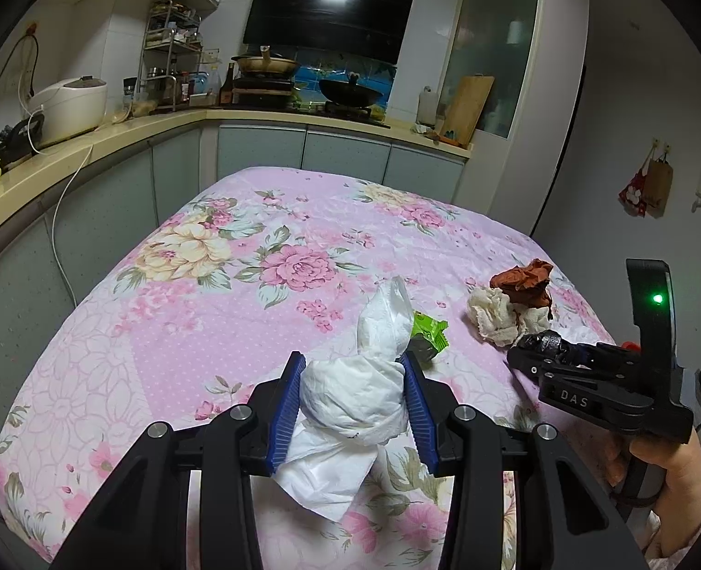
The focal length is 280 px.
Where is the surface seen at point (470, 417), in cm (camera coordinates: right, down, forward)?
(3.4, 3.8, 7.0)

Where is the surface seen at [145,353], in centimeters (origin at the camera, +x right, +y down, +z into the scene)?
(-14.4, 4.7, 15.7)

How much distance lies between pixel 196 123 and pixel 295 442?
1.157 meters

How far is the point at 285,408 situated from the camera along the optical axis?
0.082 meters

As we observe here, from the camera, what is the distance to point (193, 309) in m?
0.202

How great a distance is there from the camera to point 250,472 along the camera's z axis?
0.196ft

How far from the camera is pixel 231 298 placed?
0.730 ft

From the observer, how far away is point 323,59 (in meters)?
1.233

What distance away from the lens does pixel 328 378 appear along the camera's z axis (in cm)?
9.8

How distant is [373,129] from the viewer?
3.476ft

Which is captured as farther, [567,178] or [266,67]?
[567,178]

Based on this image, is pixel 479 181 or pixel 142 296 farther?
pixel 479 181

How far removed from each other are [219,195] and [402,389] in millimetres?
381

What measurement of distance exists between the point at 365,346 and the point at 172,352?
14.1 centimetres

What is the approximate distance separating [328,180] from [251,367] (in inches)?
15.58

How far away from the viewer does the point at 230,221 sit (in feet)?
1.049

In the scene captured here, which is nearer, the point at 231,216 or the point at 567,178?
the point at 231,216

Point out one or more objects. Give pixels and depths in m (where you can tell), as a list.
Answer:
- rice cooker (69, 104)
- pink floral tablecloth (211, 307): 0.209 m
- kitchen counter (119, 137)
- knotted white plastic bag (354, 399): 0.094 m
